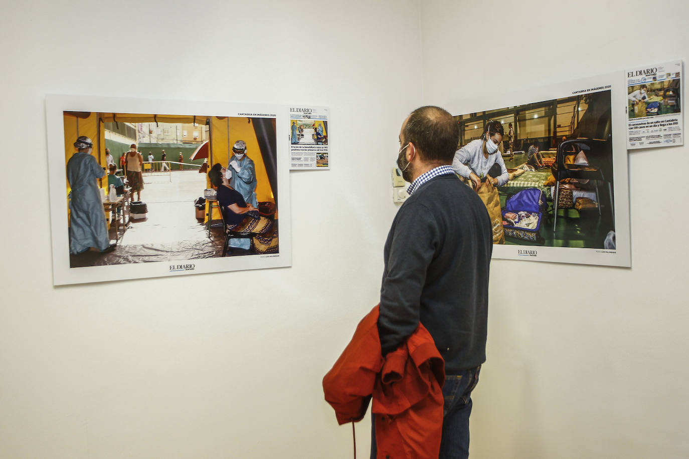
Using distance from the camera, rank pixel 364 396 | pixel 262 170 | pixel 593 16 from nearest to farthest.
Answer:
pixel 364 396 → pixel 593 16 → pixel 262 170

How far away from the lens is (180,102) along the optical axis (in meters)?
1.59

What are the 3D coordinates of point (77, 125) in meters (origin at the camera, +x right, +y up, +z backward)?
(-0.97, 0.38, -1.47)

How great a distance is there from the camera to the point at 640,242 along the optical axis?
1303 mm

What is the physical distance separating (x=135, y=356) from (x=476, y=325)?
4.15 feet

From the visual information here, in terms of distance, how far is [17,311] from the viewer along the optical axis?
1415 mm

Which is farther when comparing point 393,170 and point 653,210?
point 393,170

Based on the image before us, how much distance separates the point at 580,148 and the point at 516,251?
18.0 inches

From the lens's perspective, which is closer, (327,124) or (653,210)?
(653,210)

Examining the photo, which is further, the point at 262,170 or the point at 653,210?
the point at 262,170

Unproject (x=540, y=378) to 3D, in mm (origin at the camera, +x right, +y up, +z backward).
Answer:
(764, -580, -1565)

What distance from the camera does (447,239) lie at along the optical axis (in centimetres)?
114

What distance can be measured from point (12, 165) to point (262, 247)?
0.92 meters

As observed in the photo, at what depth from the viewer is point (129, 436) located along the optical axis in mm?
1530

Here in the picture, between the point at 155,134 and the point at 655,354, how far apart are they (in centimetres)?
191

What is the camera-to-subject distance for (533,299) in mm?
1586

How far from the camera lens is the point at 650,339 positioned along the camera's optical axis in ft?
4.20

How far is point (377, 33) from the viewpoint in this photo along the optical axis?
76.5 inches

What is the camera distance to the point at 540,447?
157 centimetres

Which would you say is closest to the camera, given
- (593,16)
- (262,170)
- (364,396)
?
(364,396)

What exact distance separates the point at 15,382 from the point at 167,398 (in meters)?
0.51

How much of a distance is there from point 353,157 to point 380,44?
573 mm

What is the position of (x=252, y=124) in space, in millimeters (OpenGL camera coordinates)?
(-389, 444, -1701)
